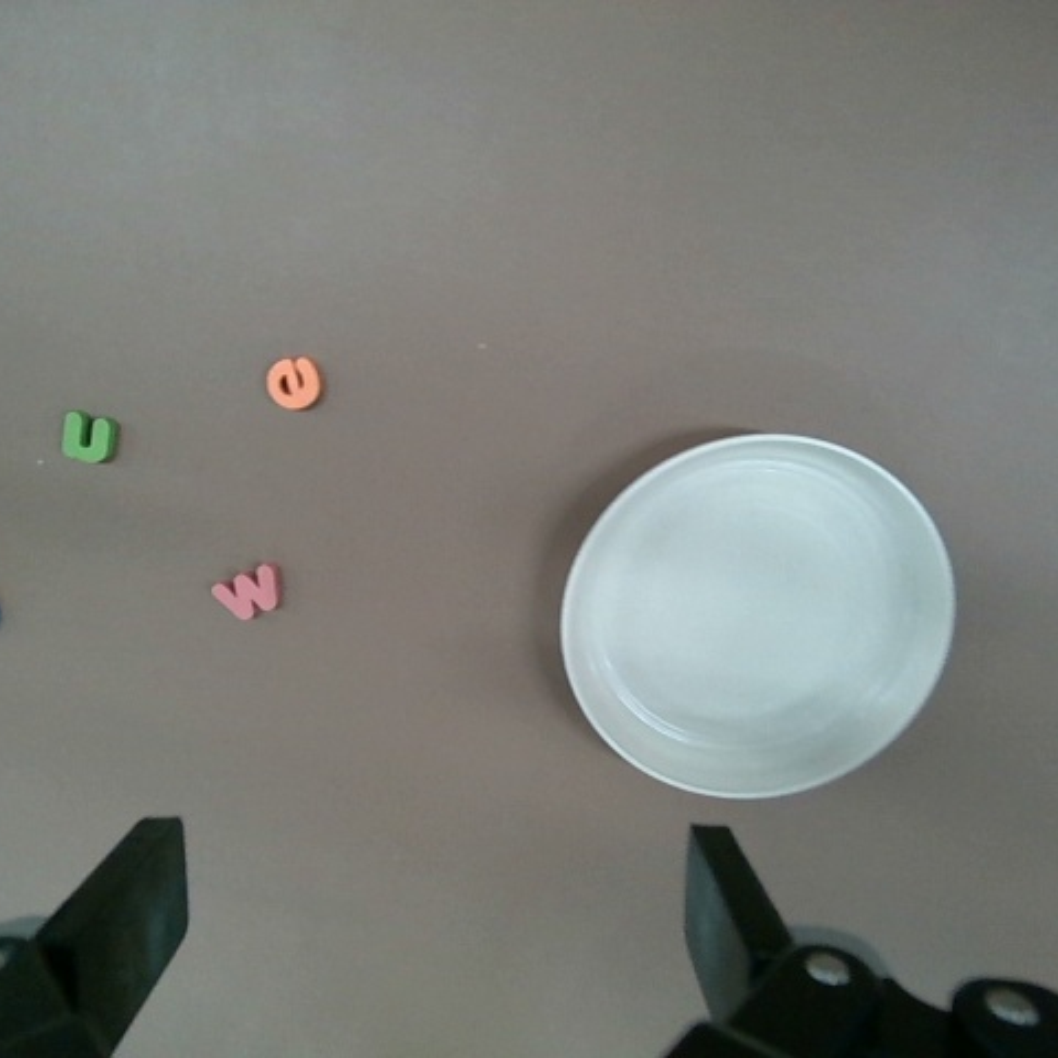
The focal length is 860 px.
Is the plate at (761, 594)'s width under 9 cm?
No

How far is the plate at (761, 594) from where the picture was taken in cm? No need to be exact. Digits only.
45

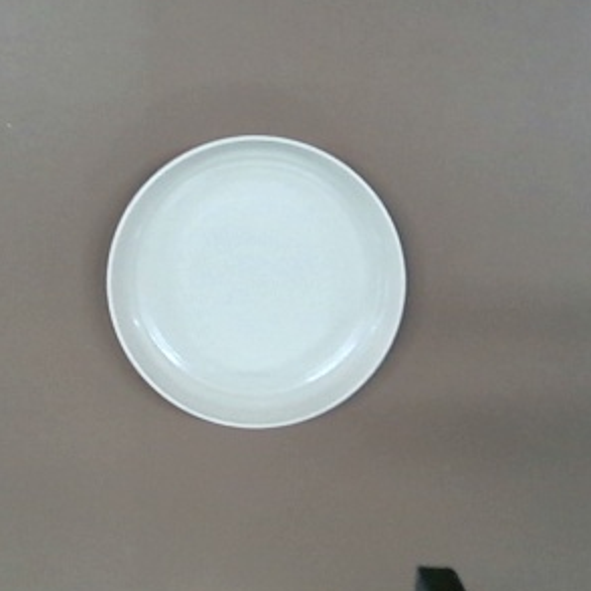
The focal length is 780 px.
How far is the plate at (259, 257) from where the picture was taken in cm? No need to be exact. Digits only.
53

